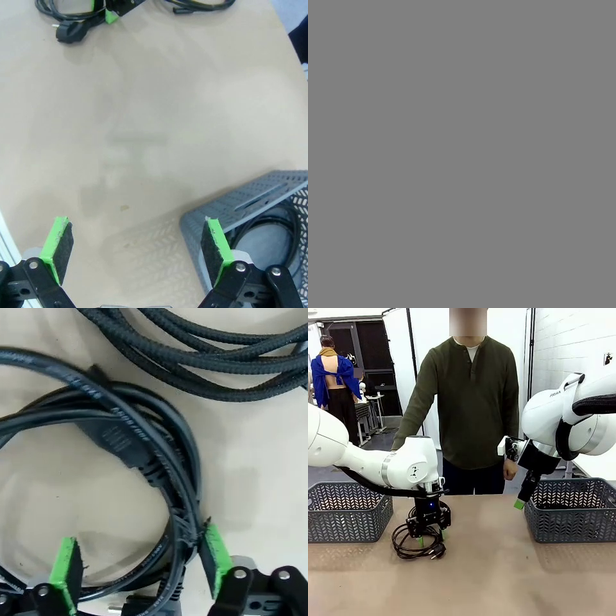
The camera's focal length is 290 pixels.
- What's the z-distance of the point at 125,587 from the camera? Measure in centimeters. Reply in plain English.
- The point at 125,587 sits about 16.8 centimetres away.
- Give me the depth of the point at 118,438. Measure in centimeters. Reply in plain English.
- Estimated at 11.3 centimetres.
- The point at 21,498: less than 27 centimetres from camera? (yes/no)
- yes
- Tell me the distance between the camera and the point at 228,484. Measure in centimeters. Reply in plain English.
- I'd say 14.8 centimetres.
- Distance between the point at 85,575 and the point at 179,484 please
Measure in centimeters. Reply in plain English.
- It comes to 9.7 centimetres.
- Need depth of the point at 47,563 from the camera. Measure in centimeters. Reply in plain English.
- I'd say 16.5 centimetres.
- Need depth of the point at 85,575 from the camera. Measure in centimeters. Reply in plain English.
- It's 17.1 centimetres away.
